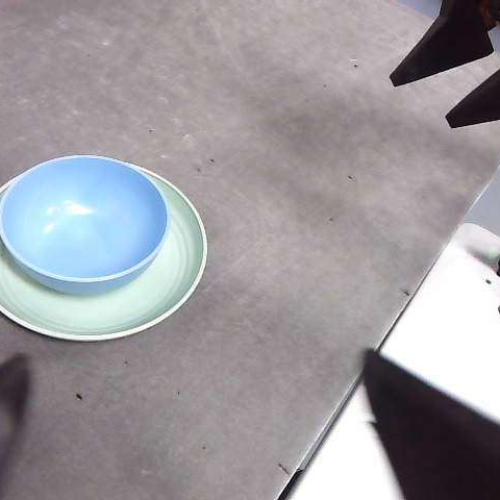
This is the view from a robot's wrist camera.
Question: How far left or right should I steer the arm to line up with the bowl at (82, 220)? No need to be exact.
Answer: Left by 108 millimetres.

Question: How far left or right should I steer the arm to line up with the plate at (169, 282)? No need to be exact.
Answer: Left by 26 millimetres.

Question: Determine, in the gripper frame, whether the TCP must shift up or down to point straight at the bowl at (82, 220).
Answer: Down.

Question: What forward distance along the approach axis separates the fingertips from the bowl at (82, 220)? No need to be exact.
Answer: 319 millimetres.

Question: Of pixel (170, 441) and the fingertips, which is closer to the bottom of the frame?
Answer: Pixel (170, 441).

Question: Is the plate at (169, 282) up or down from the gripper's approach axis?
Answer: Down.

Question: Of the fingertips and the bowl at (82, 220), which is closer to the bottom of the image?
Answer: The fingertips.

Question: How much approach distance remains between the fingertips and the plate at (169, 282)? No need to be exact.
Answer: 276 millimetres.

